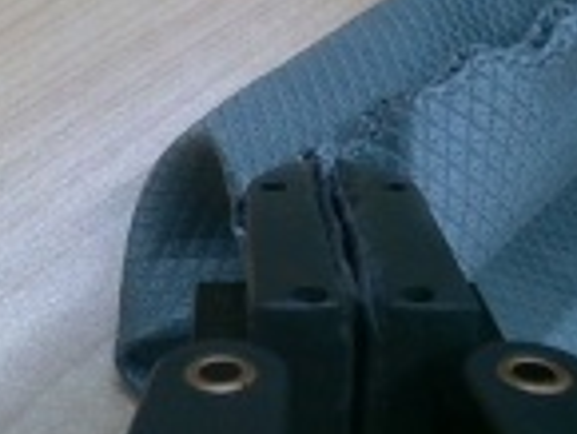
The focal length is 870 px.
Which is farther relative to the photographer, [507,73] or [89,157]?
[89,157]

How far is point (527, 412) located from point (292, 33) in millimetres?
129

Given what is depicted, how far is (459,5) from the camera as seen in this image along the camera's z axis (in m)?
0.165

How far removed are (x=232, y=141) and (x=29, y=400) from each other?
0.055 metres

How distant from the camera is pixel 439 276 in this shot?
8.2 centimetres

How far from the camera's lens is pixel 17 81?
16.4 cm

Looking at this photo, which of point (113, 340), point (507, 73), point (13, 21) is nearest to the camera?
point (507, 73)

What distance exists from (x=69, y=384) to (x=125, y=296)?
0.056 ft

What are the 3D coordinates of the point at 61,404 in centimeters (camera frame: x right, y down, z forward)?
(-3.6, 3.0, 13.7)

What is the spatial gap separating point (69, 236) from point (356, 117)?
58mm

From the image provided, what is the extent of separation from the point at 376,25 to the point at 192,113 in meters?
0.040

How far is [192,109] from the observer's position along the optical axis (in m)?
0.169

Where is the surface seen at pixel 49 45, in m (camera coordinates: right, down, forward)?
(-0.048, -0.034, 0.170)

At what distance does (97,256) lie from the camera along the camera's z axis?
15.0cm

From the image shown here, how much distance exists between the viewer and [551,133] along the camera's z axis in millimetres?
123

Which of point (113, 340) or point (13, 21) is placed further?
point (13, 21)

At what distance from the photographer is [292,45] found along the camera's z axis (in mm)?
182

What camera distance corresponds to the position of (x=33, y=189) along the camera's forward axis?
154 mm

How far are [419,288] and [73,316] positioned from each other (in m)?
0.080

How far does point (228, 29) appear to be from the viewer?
18.1 centimetres

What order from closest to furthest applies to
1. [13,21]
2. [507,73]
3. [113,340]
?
[507,73] → [113,340] → [13,21]

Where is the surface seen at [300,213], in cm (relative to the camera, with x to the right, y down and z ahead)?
(0.1, -0.1, 9.3)
